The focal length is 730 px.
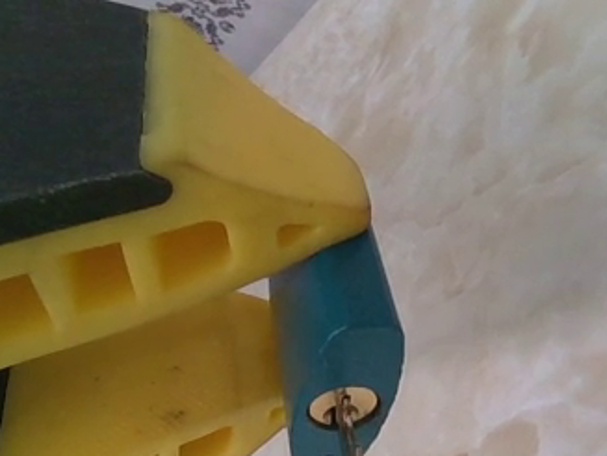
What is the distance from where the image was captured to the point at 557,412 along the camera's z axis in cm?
20.2

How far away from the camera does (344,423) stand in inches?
4.18

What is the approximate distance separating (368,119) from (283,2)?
0.964 ft

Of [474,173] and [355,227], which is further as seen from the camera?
[474,173]

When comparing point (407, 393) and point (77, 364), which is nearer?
point (77, 364)

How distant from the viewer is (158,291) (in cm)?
9.6

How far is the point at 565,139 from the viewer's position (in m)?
0.255

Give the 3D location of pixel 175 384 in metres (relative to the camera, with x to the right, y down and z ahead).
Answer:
(-0.022, 0.027, 0.127)

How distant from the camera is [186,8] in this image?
0.723 m

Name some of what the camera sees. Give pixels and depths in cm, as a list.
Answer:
- keyhole (346,405): 10.6 cm
- teal padlock (340,332): 9.8 cm

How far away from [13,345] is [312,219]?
41 mm

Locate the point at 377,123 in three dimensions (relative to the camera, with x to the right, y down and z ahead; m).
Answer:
(0.042, -0.058, 0.414)

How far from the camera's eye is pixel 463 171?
0.309 meters

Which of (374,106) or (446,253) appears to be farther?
(374,106)

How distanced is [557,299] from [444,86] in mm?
166

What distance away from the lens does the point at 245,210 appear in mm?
94

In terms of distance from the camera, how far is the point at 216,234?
100mm

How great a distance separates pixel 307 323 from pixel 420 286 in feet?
0.658
